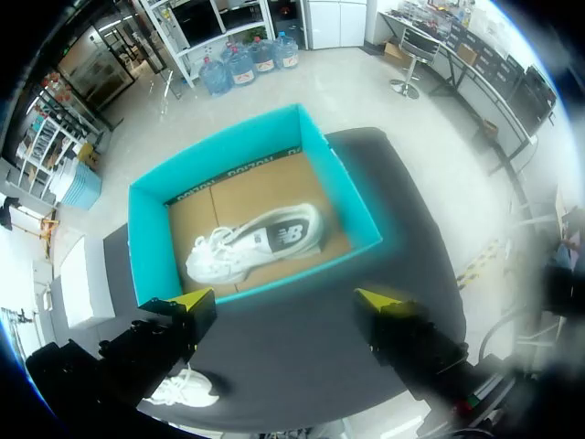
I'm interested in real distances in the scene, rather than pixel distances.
[INFO] spatial distance the spot at x=181, y=90 to the spot at x=250, y=307: 2.9m.
[INFO] farther object (the spot at x=138, y=291 | the spot at x=389, y=213): The spot at x=389, y=213.
[INFO] the spot at x=338, y=88 distance from viewpoint: 1.5m.
[INFO] the spot at x=398, y=120 depth from viewpoint: 1.4m.
[INFO] sensor-to-spot at x=322, y=58 distance: 1.8m.
